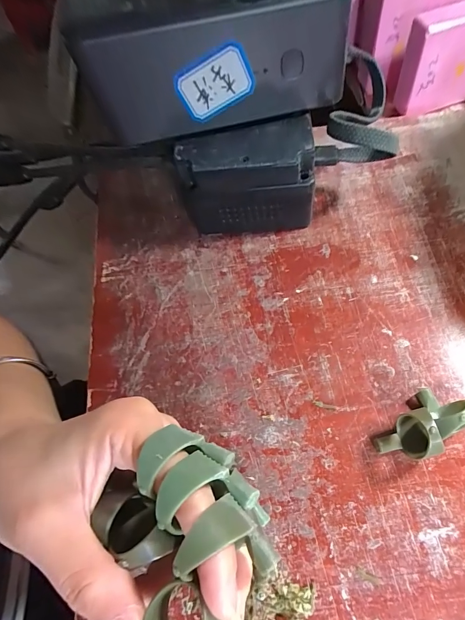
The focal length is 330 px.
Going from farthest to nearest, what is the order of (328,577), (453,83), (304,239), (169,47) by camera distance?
1. (453,83)
2. (304,239)
3. (169,47)
4. (328,577)

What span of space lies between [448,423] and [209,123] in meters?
0.201

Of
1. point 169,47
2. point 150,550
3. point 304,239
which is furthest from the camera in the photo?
point 304,239

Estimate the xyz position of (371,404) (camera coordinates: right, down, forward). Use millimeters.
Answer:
(79, 54, 168)

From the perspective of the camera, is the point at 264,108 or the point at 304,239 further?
the point at 304,239

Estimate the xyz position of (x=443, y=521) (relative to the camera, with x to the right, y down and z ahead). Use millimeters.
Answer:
(105, 105, 131)

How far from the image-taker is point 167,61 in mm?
185

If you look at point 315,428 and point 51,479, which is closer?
point 51,479

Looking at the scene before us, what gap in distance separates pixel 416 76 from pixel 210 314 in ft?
0.794

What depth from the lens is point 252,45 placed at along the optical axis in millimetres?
183

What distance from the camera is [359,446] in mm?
158

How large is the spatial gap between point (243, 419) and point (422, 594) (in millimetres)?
123

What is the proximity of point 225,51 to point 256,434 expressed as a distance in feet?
0.603

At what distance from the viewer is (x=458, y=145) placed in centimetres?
24.8

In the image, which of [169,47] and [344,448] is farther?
[169,47]

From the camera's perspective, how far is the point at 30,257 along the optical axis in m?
1.383

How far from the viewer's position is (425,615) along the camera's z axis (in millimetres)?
114

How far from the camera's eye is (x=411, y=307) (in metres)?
0.193

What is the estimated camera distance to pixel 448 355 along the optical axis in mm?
172

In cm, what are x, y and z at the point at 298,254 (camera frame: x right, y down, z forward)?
(4.7, -3.3, 22.7)

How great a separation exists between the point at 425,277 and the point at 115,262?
0.667 feet

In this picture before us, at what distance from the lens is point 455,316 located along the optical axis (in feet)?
0.604

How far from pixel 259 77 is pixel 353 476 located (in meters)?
0.210
